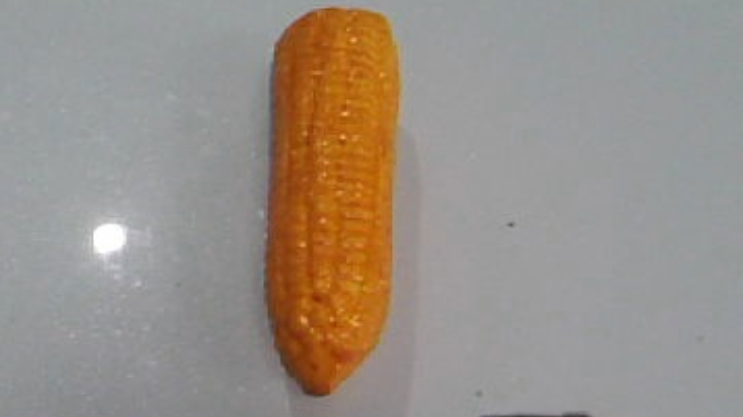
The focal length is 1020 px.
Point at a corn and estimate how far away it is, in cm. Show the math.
Pixel: (335, 193)
Edge pixels: (268, 199), (392, 203)
Apparent size = √((392 − 268)² + (203 − 199)²) = 124 px
Physical size ≈ 3.9 cm
Distance = focal length × physical size / apparent size = 1020 × 3.9 / 124 = 32.1 cm
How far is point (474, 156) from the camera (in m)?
0.36
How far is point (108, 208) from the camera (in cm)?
35.3
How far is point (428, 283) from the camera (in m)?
0.34
